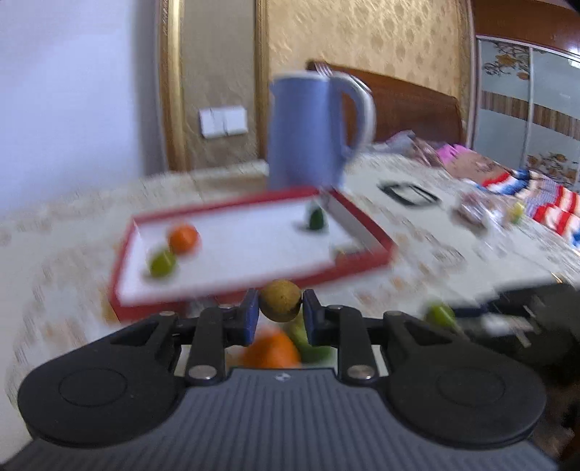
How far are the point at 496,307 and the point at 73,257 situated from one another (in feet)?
1.77

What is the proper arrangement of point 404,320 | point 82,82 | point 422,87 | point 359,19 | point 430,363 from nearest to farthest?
point 430,363 → point 404,320 → point 82,82 → point 359,19 → point 422,87

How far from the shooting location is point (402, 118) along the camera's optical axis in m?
1.42

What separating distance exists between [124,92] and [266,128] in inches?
22.27

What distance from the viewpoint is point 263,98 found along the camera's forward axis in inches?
37.39

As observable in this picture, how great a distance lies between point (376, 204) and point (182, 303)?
0.39 metres

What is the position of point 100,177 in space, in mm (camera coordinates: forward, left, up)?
(803, 653, 186)

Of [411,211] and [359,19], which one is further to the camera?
[359,19]

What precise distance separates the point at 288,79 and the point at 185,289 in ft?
1.20

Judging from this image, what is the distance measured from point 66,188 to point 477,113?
3.84 m

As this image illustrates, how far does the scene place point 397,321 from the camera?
3.30 inches

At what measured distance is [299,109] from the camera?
16.75 inches

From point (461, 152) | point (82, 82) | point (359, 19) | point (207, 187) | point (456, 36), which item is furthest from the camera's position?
point (456, 36)

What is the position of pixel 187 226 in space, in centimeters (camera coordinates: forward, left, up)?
(33.6, 12.3, 0.3)

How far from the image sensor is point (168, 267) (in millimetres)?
285

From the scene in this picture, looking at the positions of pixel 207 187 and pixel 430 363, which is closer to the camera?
pixel 430 363

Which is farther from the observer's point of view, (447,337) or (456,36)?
(456,36)

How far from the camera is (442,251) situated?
345 millimetres

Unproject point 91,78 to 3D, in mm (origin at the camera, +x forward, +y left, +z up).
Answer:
(638, 651, 513)

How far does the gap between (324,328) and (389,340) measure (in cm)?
2.6

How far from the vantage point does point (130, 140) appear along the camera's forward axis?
82.1 centimetres

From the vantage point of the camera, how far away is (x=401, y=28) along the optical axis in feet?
4.20

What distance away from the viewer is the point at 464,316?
204 millimetres
